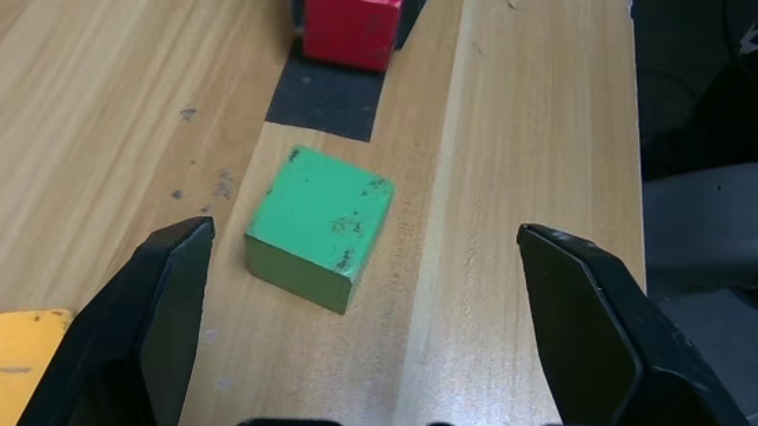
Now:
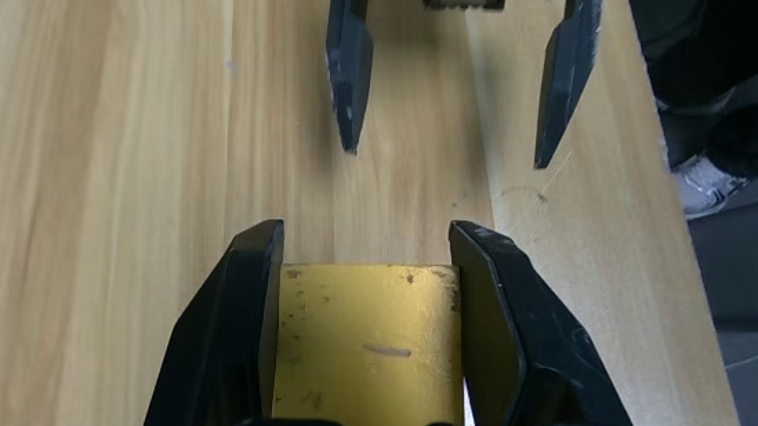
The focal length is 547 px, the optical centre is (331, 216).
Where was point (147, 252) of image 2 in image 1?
out of view
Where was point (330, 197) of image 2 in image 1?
out of view
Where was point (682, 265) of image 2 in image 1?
[623, 81]
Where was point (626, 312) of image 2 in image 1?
[562, 100]
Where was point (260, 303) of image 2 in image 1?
on the gripper
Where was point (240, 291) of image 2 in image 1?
on the gripper
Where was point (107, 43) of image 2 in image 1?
out of view
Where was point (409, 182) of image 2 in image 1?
out of view
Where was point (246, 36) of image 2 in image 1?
out of view
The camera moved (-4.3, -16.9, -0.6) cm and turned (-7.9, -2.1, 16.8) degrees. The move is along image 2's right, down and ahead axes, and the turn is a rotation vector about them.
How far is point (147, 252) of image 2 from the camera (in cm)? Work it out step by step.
In image 1: out of view, so can't triangulate
Depth by eye ≈ 29.2 cm
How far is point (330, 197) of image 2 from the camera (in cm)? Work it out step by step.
In image 1: out of view, so can't triangulate
Depth by eye ≈ 29.0 cm
